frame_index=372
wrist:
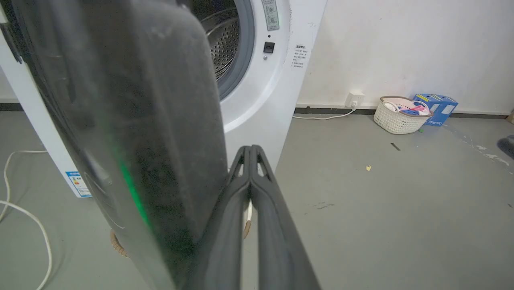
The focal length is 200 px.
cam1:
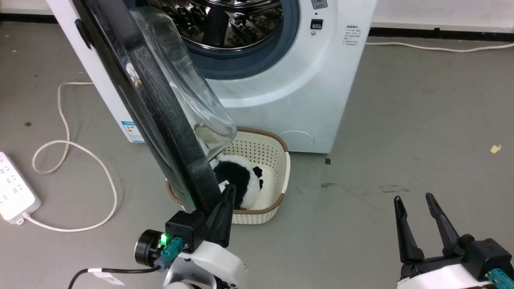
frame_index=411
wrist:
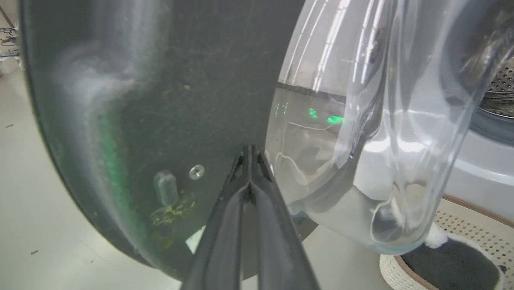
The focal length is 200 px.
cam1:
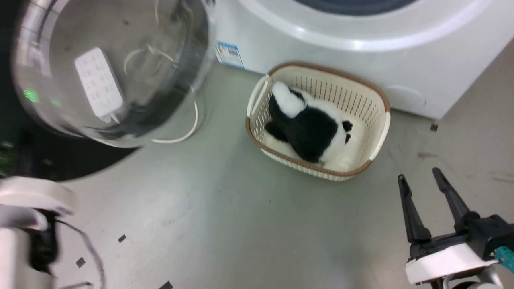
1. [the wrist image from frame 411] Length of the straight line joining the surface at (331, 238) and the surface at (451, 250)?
The 3D distance between the surface at (331, 238) and the surface at (451, 250) comes to 26.0cm.
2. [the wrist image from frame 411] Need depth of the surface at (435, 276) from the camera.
The surface at (435, 276) is at a depth of 35.8cm.
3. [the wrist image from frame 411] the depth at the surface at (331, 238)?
In camera coordinates, the surface at (331, 238) has a depth of 54.8cm.
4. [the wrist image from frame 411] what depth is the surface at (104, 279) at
The surface at (104, 279) lies at roughly 52.5cm from the camera.
